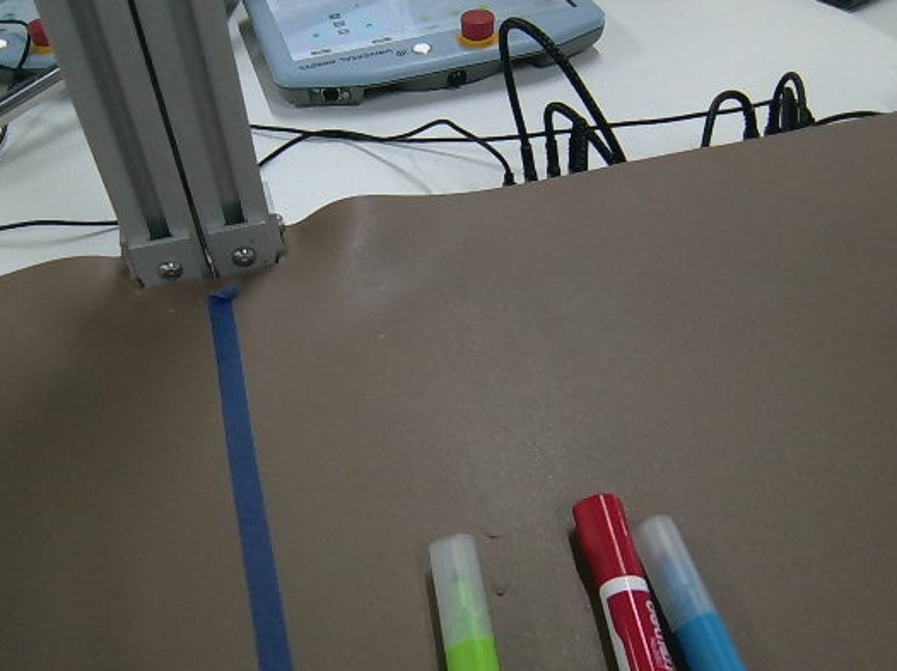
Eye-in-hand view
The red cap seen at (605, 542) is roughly 1.5 centimetres across.
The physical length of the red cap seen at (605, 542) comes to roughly 2.9 centimetres.
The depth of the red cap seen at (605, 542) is 25.5 centimetres.
